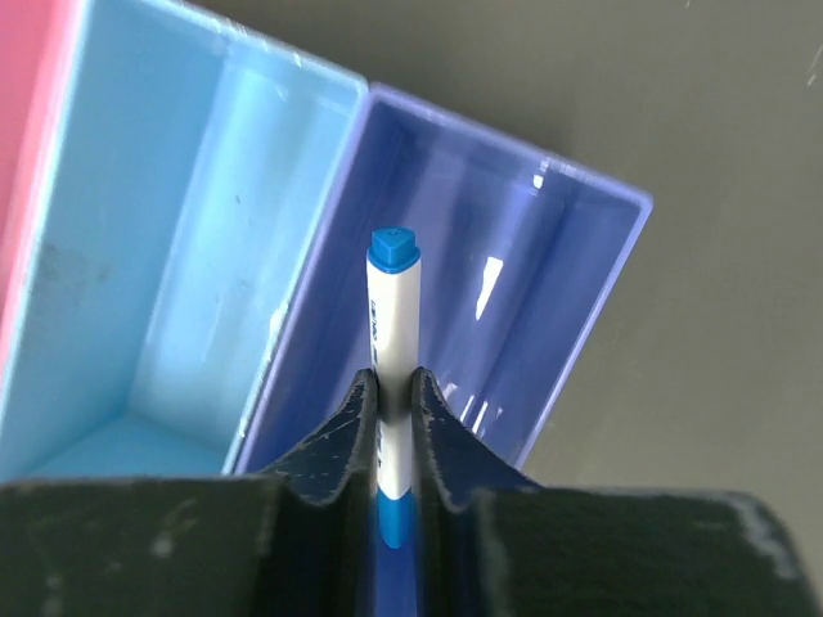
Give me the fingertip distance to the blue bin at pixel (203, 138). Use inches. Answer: Something like 4.9 in.
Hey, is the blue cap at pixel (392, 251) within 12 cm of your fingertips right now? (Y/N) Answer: Y.
